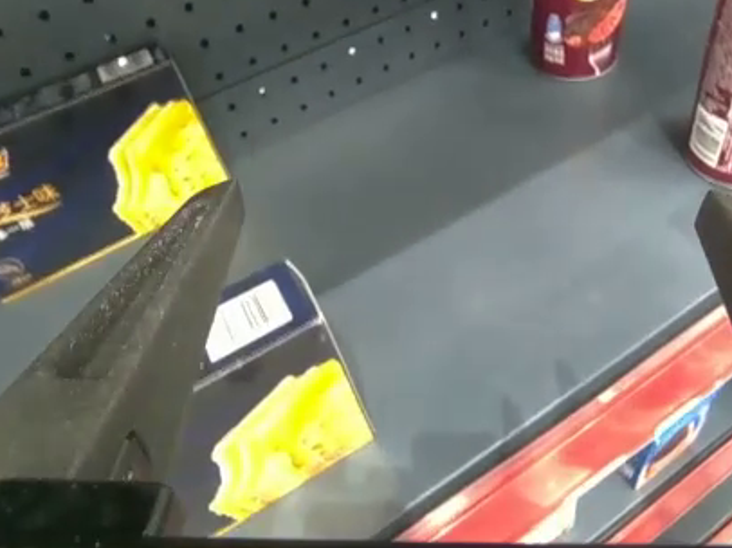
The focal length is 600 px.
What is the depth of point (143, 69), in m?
0.33
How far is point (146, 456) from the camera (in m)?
0.08
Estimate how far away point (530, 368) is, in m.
0.30
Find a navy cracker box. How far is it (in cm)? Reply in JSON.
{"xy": [33, 184], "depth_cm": 33.0}
